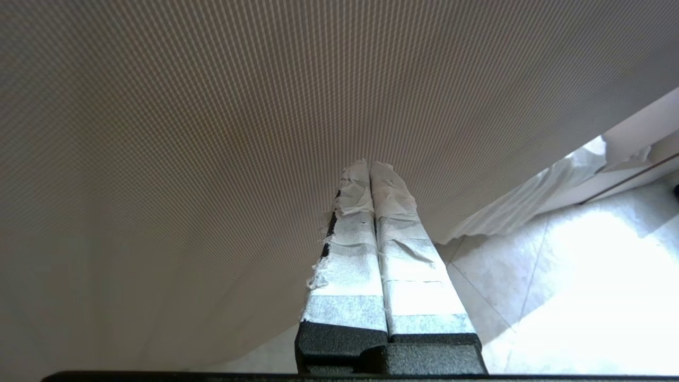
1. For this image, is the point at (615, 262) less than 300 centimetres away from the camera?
yes
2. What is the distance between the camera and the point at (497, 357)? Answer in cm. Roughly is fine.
111 centimetres
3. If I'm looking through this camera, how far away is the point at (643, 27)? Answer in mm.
313 millimetres
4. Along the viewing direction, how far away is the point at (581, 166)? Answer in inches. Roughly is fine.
39 inches
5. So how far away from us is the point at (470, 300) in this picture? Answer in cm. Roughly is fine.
119 centimetres
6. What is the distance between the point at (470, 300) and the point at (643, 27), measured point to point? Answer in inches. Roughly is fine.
41 inches
